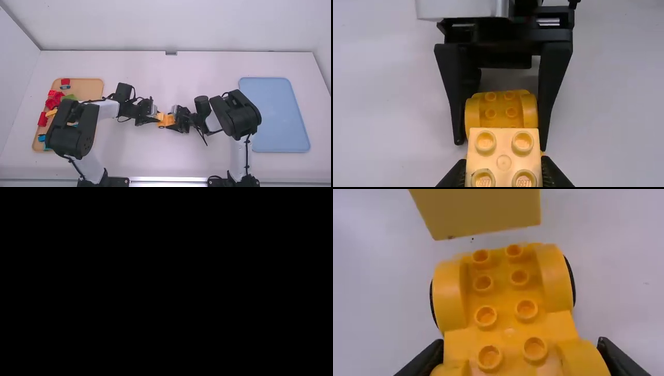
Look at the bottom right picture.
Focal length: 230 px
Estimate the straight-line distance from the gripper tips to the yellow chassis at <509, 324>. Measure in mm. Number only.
16
